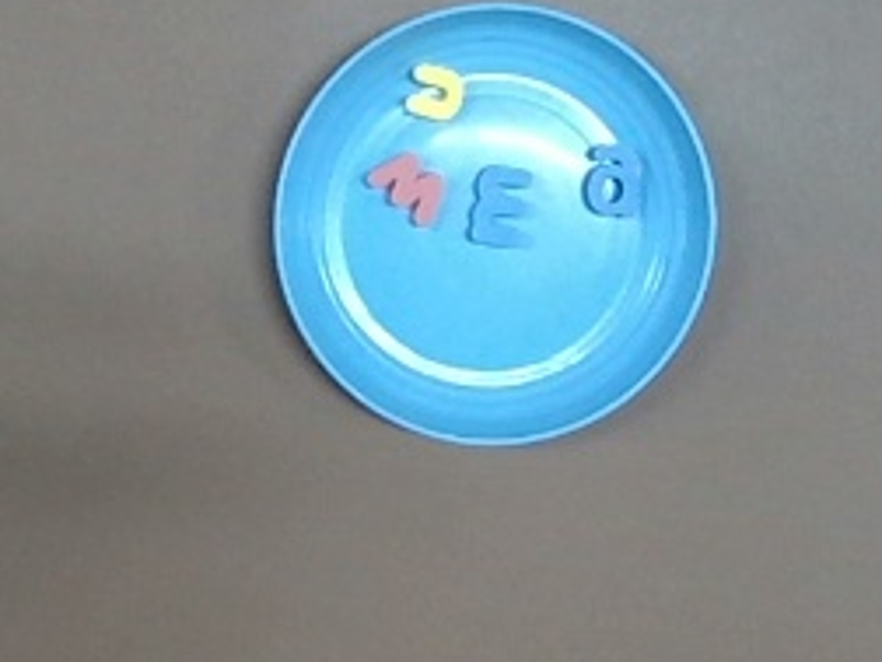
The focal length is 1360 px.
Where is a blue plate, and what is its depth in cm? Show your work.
Pixel: (495, 201)
Endpoints: (274, 224), (715, 224)
Size in pixels = 715 − 274 = 441 px
Physical size ≈ 19.7 cm
Distance from the camera = focal length × physical size ÷ size in pixels = 1360 × 19.7 ÷ 441 = 60.8 cm
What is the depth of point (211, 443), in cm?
63.2
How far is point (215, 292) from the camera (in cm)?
62.7
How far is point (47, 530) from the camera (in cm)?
63.4
